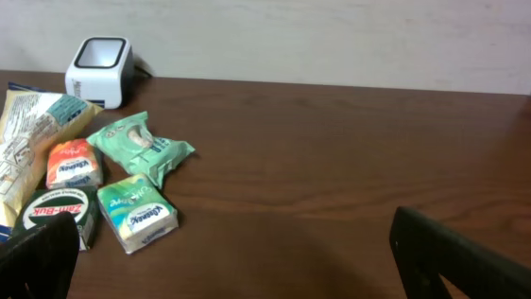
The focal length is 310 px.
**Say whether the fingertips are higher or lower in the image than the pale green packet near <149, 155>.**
lower

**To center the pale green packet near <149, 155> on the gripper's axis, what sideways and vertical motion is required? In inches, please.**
3.5 inches left, then 3.8 inches down

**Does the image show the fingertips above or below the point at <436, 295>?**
above

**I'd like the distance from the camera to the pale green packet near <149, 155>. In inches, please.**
13.3 inches

